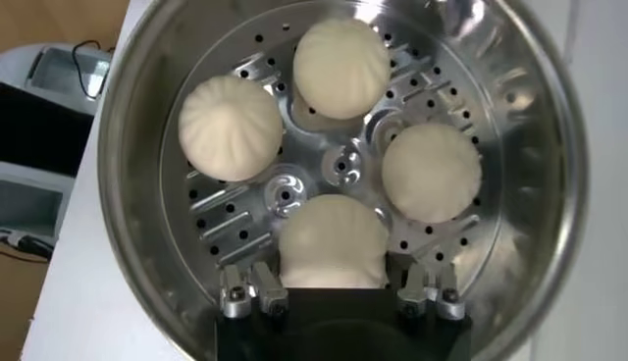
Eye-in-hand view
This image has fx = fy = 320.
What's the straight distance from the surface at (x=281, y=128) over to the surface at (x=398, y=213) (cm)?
11.5 cm.

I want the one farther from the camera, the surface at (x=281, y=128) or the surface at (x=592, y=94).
The surface at (x=592, y=94).

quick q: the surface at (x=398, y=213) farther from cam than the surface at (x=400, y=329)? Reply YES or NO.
YES.

